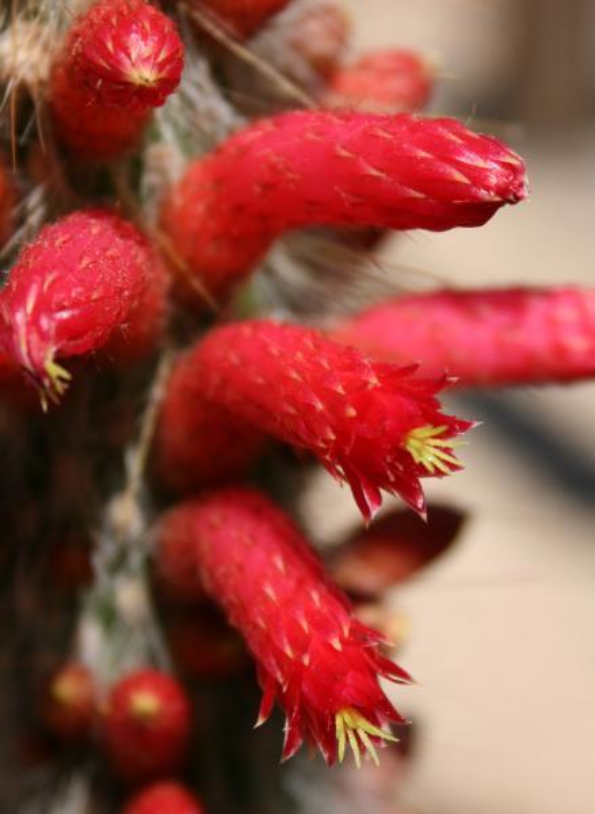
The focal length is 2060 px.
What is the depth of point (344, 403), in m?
0.198
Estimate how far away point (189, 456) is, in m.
0.237
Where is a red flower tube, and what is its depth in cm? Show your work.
Position in the image: (334, 183)
Edges: (163, 213), (515, 156)
Size in pixels = sqrt((515 - 163)^2 + (213 - 156)^2) = 357 px
True size ≈ 3.7 cm
Distance = focal length * true size / size in pixels = 2060 * 3.7 / 357 = 21.4 cm
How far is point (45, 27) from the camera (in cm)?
22.1
